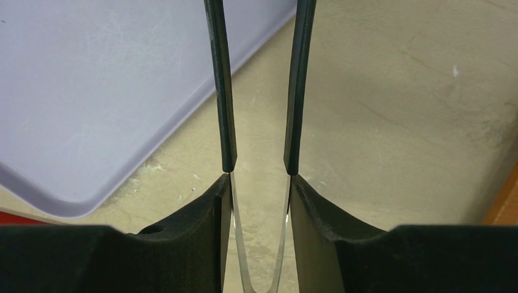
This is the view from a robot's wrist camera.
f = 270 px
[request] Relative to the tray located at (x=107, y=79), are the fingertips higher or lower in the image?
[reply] Lower
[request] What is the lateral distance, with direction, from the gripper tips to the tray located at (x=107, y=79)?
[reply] Left: 4.2 in
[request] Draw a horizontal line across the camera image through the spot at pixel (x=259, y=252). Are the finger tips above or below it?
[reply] Above
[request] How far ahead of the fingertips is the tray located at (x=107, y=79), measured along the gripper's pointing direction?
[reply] 2.7 in
